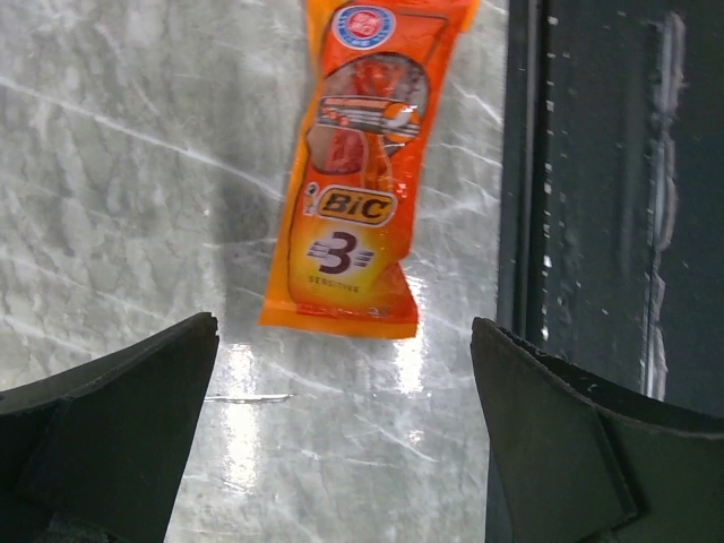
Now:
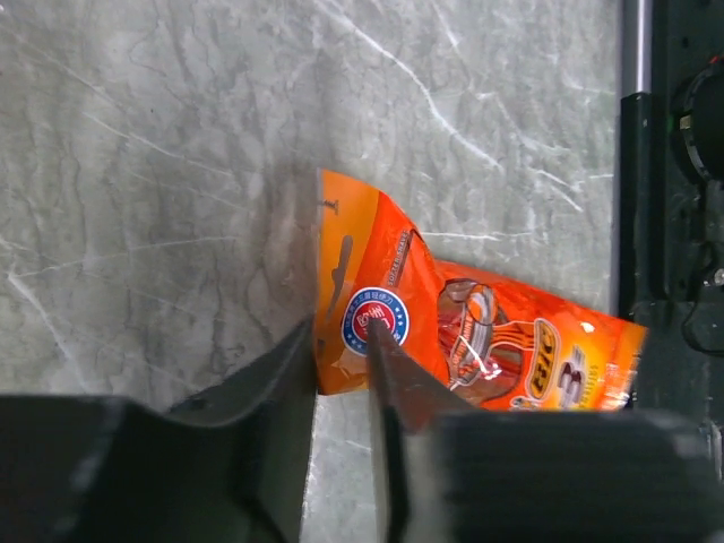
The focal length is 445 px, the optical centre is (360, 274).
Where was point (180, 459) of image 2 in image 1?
on the gripper
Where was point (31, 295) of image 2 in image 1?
out of view
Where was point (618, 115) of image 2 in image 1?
out of view
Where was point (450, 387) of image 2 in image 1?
on the gripper
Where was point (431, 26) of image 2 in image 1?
out of view
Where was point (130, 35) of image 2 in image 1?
out of view
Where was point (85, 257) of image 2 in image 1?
out of view
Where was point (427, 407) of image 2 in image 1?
on the gripper
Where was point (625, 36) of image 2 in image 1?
out of view
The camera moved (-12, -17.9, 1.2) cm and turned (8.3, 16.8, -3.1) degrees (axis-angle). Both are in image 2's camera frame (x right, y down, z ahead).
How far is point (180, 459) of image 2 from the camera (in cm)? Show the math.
Match in image 1: it moves with the camera, so can't triangulate
Depth by eye ≈ 5.2 cm
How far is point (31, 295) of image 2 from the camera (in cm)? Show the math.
Match in image 1: out of view, so can't triangulate
Depth by eye ≈ 13.7 cm
